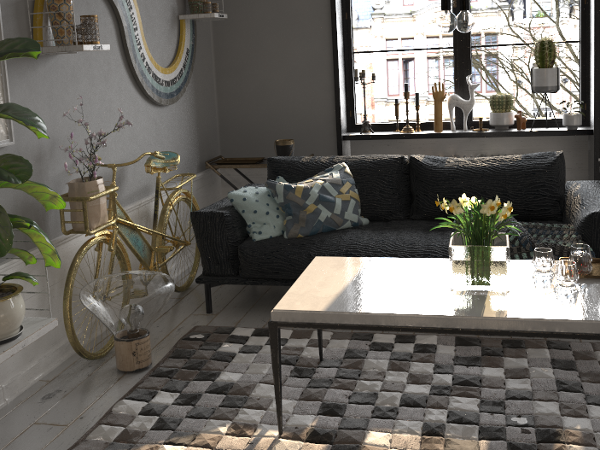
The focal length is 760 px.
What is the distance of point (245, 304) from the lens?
442cm

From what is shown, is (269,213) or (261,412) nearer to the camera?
(261,412)

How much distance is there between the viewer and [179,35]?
5.06 m

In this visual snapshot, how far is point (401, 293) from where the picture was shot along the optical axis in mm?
2881

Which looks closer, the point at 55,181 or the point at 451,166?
the point at 55,181

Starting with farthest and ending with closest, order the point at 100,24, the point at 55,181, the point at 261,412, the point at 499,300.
1. the point at 100,24
2. the point at 55,181
3. the point at 261,412
4. the point at 499,300

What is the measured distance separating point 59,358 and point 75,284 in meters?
0.37

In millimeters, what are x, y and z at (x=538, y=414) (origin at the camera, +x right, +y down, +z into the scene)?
(910, 717, 2951)

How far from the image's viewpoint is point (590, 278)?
293 centimetres

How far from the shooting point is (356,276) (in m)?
3.12

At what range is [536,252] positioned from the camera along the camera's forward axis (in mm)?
3040

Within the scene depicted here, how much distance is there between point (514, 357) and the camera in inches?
137

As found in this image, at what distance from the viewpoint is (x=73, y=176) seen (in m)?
3.83

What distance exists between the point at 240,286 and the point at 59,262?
6.13 feet

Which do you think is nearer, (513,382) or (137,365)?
(513,382)

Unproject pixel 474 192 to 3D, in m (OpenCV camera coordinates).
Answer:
(0.99, -0.18, 4.27)

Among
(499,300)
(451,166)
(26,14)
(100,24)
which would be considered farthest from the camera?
(451,166)

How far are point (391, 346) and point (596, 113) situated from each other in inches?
98.2

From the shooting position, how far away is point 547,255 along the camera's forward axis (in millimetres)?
3020

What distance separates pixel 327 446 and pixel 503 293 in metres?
0.85

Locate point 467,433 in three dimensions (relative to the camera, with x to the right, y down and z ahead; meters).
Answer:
(0.61, 0.76, 2.84)

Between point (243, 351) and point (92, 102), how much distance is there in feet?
5.02

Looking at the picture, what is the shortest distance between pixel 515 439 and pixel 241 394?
112cm
